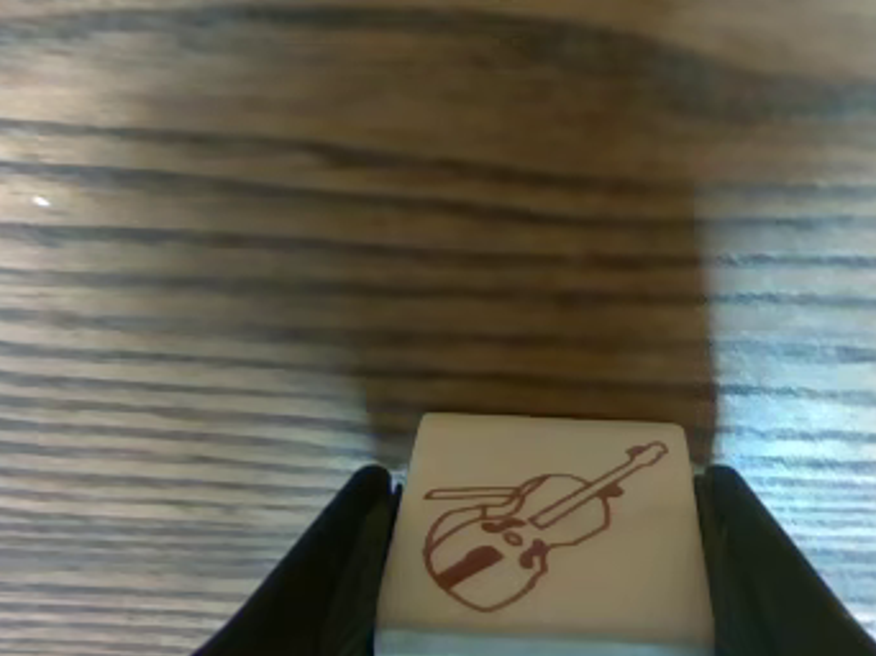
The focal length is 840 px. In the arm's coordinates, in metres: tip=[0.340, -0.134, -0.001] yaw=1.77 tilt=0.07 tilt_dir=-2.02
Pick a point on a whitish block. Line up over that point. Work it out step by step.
Whitish block: at (544, 580)
Going straight down, the gripper lands at: (524, 514)
Offset right in the image ≈ 0.003 m
Offset up in the image ≈ 0.005 m (measured parallel to the ground, though from here the point appears below the landing spot)
Image right, in the arm's axes = (cos(yaw), sin(yaw)) = (cos(1.77), sin(1.77)) = (-0.198, 0.980)
Image up, in the arm's axes = (-sin(yaw), cos(yaw)) = (-0.980, -0.198)
Move = offset right · image right + offset up · image up = 0.003 · (-0.198, 0.980) + 0.005 · (-0.980, -0.198) = (-0.005, 0.002) m
Goal = tip + move = (0.340, -0.134) + (-0.005, 0.002) = (0.335, -0.132) m
Distance to move = √((-0.005)² + 0.002²) = 0.005 m
Already lined up (within 0.02 m)? 0.005 < 0.02, so yes
